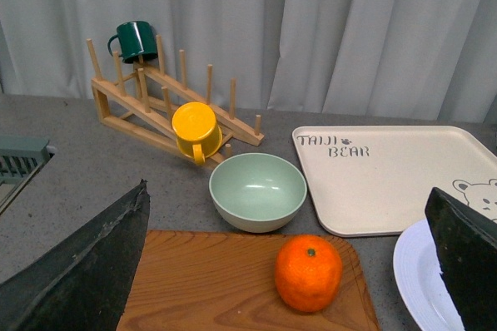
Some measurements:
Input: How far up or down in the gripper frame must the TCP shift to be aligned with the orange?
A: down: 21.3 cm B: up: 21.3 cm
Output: A
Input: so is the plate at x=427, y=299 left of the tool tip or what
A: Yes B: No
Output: B
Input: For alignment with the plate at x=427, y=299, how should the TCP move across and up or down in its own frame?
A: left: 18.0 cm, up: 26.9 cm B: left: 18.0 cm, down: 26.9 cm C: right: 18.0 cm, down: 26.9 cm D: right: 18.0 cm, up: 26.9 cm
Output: C
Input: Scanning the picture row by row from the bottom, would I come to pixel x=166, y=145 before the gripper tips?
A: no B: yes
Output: A
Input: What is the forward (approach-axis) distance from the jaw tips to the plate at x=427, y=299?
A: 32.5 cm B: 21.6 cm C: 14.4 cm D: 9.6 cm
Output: C
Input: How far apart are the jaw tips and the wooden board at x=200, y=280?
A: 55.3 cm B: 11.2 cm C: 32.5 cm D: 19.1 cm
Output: C
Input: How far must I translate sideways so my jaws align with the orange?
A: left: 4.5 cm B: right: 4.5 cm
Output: B
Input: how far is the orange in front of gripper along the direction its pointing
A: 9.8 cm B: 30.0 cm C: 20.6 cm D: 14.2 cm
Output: D
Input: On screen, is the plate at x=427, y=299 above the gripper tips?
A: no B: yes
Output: A
